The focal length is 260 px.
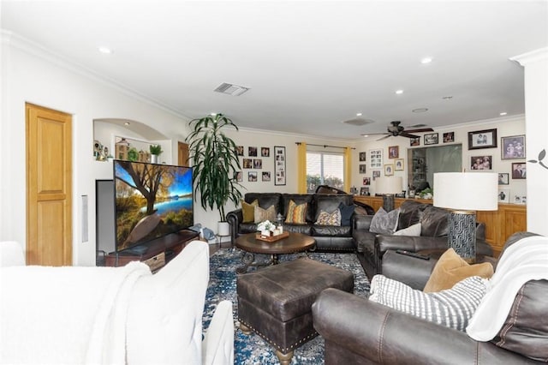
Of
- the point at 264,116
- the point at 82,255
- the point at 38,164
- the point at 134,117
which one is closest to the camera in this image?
the point at 38,164

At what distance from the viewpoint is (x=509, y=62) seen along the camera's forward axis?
8.29 feet

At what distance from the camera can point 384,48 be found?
2186 millimetres

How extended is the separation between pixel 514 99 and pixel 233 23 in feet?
13.7

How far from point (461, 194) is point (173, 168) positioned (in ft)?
10.9

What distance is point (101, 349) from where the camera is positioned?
554 millimetres

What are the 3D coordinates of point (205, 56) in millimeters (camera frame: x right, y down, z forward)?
(-624, -1150, 2348)

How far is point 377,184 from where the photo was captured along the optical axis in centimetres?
496

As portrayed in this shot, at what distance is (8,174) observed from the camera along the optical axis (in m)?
1.95

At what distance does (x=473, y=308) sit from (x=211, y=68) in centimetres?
271

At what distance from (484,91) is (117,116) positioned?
4.64 metres

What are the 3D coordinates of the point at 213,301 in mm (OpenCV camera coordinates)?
(-628, 1234, 2664)

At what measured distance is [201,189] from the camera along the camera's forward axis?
454cm

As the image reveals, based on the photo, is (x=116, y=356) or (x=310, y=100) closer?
(x=116, y=356)

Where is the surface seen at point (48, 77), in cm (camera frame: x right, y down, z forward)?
(-200, -93, 227)

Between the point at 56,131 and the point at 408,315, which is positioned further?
the point at 56,131

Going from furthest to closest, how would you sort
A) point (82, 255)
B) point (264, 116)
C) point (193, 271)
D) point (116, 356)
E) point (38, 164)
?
point (264, 116) → point (82, 255) → point (38, 164) → point (193, 271) → point (116, 356)

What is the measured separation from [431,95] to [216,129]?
3278 millimetres

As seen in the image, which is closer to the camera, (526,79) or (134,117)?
(526,79)

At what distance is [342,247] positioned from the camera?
4.18m

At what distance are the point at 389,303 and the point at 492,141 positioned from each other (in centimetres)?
548

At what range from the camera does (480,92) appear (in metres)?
3.39

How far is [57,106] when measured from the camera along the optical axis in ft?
7.65
